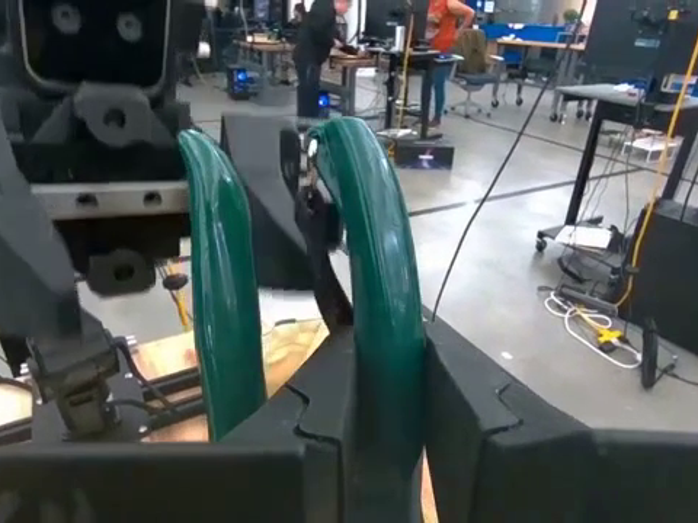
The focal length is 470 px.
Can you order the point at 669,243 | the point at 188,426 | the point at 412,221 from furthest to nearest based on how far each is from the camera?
the point at 412,221 → the point at 669,243 → the point at 188,426

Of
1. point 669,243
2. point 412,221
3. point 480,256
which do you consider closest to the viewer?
point 669,243

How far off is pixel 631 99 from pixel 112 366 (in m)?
2.599

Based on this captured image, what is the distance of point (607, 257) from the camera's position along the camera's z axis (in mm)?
2608

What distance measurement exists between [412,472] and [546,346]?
230.1 cm

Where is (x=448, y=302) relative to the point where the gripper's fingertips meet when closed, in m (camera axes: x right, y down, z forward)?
(0.513, 0.198, 2.371)

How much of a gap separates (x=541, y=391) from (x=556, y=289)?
824 millimetres

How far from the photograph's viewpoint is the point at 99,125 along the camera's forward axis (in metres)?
0.149

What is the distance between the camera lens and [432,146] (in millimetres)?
4495

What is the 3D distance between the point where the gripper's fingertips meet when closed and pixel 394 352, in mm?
19

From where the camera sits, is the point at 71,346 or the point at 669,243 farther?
the point at 669,243

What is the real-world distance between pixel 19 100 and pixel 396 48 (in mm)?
4948

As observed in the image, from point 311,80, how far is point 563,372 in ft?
12.734

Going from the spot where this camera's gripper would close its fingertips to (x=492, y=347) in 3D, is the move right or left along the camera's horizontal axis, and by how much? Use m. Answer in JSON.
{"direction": "right", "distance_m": 0.644}

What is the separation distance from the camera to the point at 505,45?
255.30 inches

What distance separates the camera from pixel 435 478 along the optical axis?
0.085 m

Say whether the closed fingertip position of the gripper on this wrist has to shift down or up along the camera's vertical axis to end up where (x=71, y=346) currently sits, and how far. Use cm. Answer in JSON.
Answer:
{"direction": "down", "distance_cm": 7.0}

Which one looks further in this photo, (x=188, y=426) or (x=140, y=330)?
(x=140, y=330)

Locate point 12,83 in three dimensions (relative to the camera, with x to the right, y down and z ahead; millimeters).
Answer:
(-109, -58, 148)

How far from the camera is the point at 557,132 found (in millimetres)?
5877

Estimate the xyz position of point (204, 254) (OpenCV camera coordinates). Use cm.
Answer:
(-2.9, -0.1, 9.5)

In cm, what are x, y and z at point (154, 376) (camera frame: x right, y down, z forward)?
(-27.1, 16.2, 64.9)

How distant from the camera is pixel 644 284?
2.220 meters

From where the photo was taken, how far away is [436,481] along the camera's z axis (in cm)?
8.4

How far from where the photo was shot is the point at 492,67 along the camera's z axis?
6.534 m

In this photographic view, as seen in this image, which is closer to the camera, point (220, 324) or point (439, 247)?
point (220, 324)

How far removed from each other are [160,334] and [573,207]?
8.393ft
